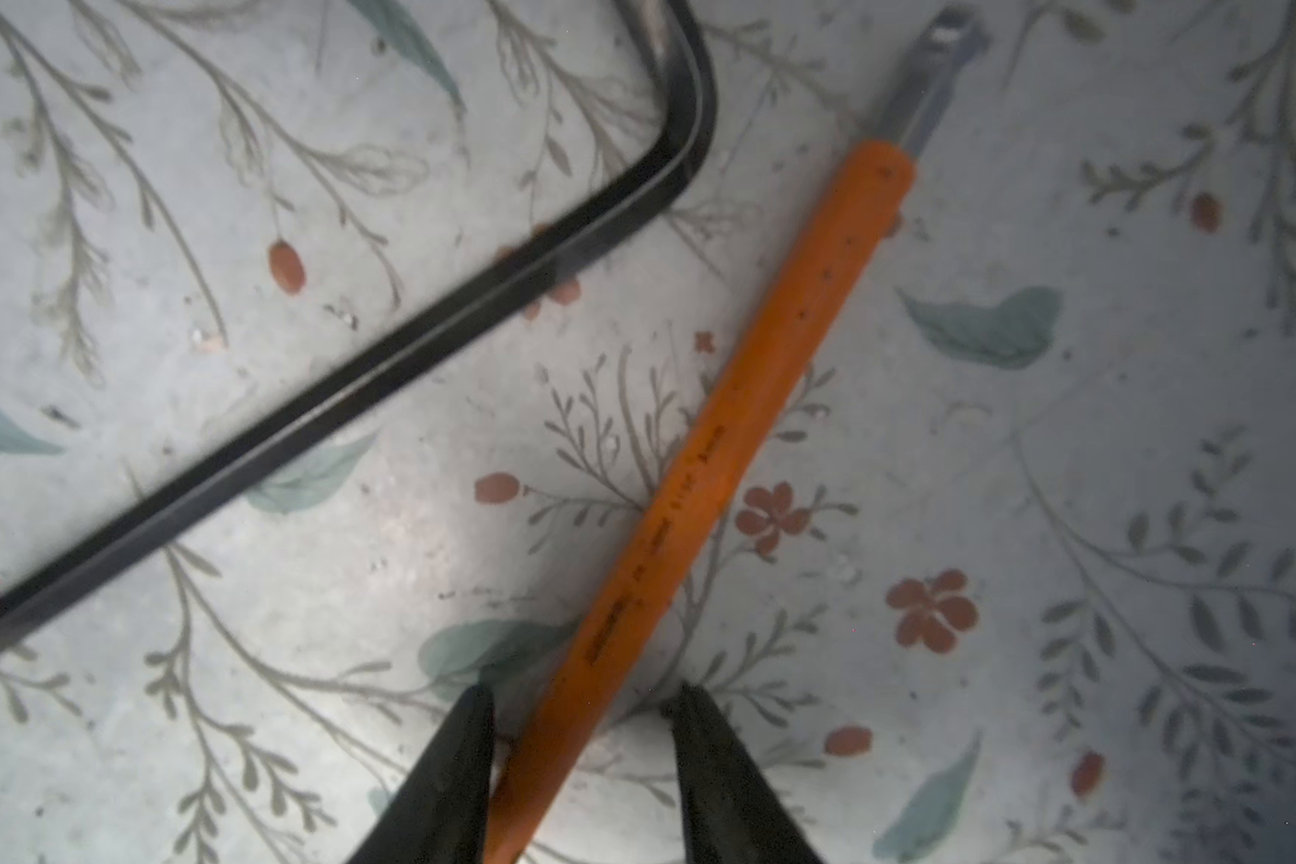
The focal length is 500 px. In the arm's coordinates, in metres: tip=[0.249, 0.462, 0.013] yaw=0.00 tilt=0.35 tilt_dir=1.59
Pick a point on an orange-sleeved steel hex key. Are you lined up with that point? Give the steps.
Orange-sleeved steel hex key: pixel (711, 459)
Going straight down, the gripper lands at: (583, 715)
Gap right in the picture ≈ 0.022 m
Gap up in the picture ≈ 0.047 m
Picture right, in the arm's axes = (cos(yaw), sin(yaw)) = (cos(0.00), sin(0.00)) = (1.000, 0.000)
Picture up, in the arm's axes = (-sin(yaw), cos(yaw)) = (0.000, 1.000)
Move = gap right · picture right + gap up · picture up = 0.022 · (1.000, 0.000) + 0.047 · (0.000, 1.000) = (0.022, 0.047) m
New position = tip + move = (0.249, 0.462) + (0.022, 0.047) = (0.271, 0.509) m
Distance to move = √(0.022² + 0.047²) = 0.052 m
Lined up (within 0.02 m)? 0.052 ≥ 0.02, so no
